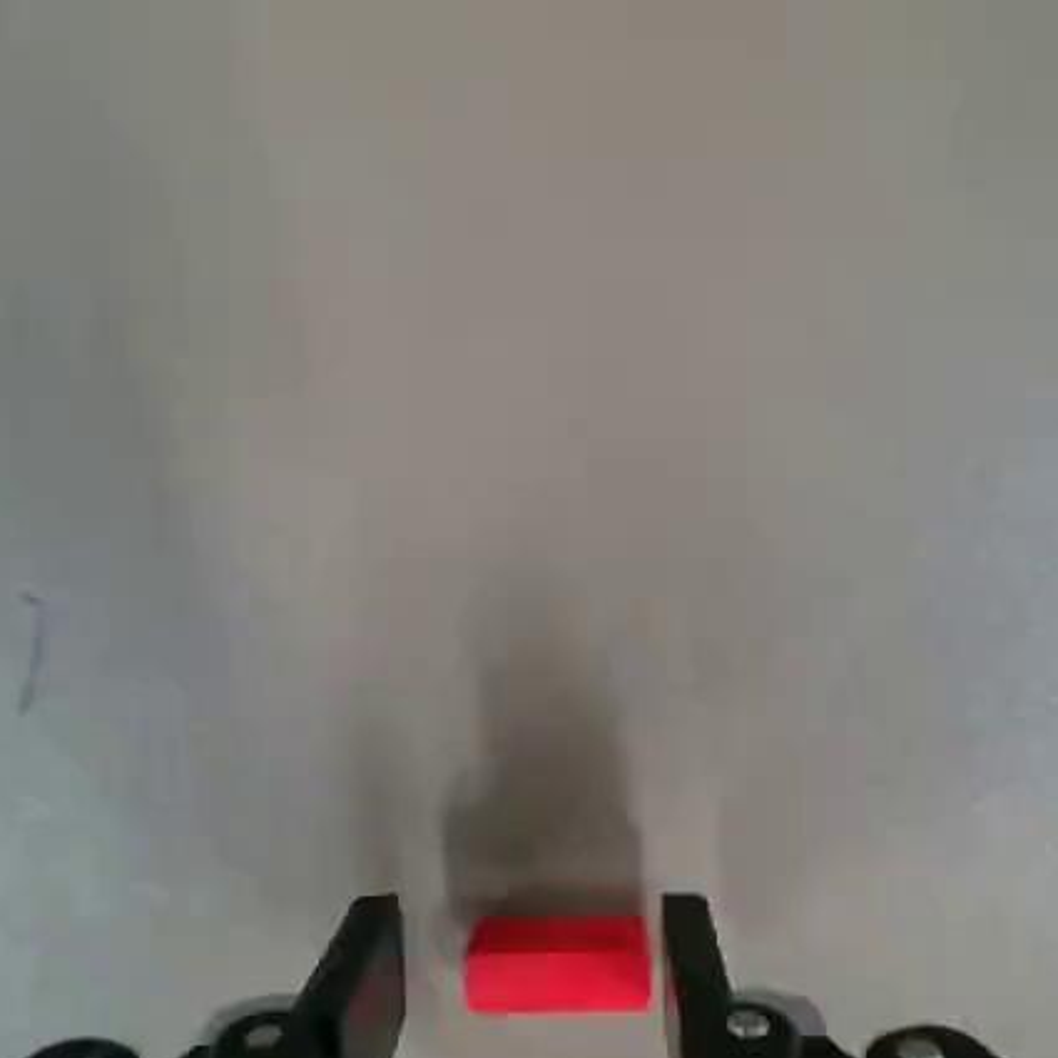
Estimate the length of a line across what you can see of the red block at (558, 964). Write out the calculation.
Actual size ≈ 1.5 cm
Edge pixels: (558, 917), (558, 1011)
Apparent size = 1011 - 917 = 94 px
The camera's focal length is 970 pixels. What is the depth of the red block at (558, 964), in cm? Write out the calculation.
Distance = focal length · actual size / apparent size = 970 · 1.5 / 94 = 15.5 cm
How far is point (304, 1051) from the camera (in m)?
0.106
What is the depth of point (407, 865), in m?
0.170
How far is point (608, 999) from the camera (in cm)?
16.0
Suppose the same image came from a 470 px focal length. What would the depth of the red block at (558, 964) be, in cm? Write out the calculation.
Distance = focal length · actual size / apparent size = 470 · 1.5 / 94 = 7.5 cm
